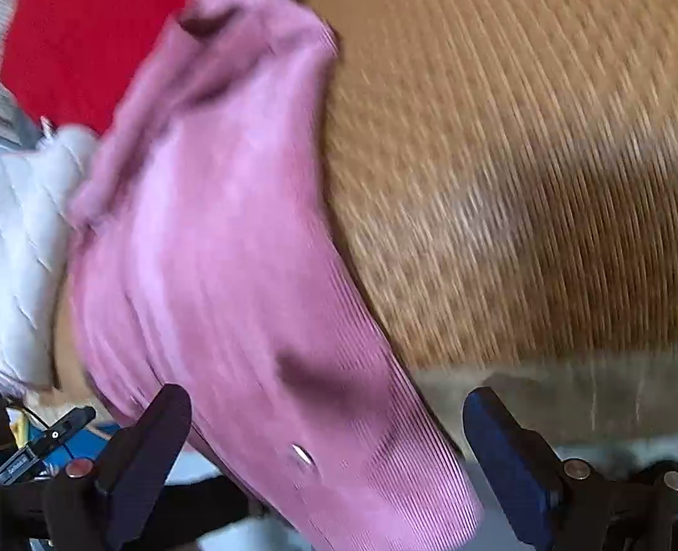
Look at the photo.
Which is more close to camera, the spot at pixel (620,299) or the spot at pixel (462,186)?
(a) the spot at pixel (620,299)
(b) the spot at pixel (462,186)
a
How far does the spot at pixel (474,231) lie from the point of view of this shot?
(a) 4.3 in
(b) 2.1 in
a
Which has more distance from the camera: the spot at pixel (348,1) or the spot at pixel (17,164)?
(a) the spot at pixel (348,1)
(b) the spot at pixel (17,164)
b
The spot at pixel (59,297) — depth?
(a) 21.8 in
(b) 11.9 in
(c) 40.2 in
a
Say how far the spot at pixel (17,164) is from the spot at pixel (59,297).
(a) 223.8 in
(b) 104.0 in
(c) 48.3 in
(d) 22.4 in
d
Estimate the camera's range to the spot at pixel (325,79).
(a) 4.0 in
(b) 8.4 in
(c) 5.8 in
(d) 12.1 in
c
